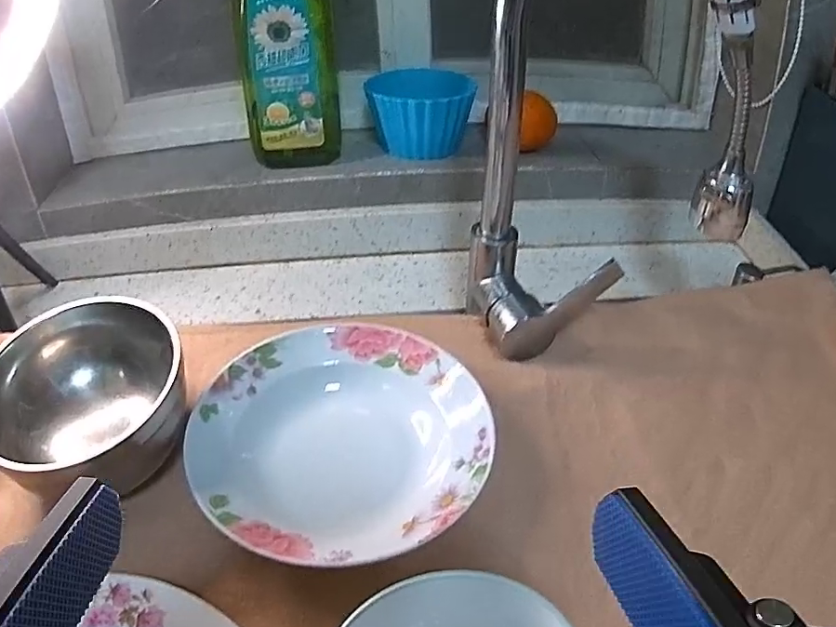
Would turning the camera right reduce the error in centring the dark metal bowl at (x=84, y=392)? no
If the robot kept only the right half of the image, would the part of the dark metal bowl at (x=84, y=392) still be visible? no
